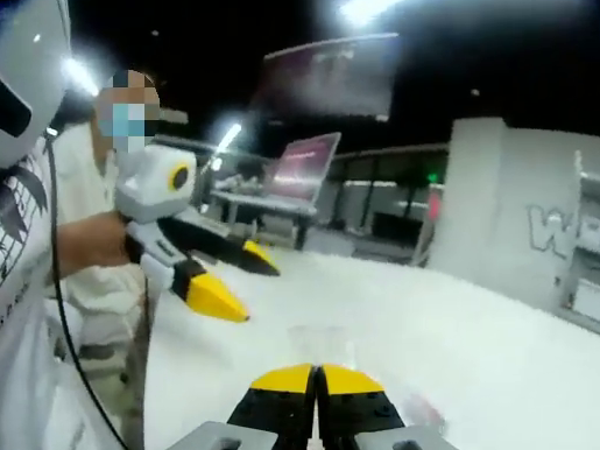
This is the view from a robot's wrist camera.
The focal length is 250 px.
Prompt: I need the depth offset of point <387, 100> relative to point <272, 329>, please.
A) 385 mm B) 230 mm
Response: A) 385 mm

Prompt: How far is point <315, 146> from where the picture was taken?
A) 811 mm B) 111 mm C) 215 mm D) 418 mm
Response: A) 811 mm

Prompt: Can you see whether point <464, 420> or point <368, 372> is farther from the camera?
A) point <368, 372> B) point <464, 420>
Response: A) point <368, 372>

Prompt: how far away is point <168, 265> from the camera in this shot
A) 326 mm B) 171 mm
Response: B) 171 mm

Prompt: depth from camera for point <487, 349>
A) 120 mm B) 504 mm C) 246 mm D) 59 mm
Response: C) 246 mm

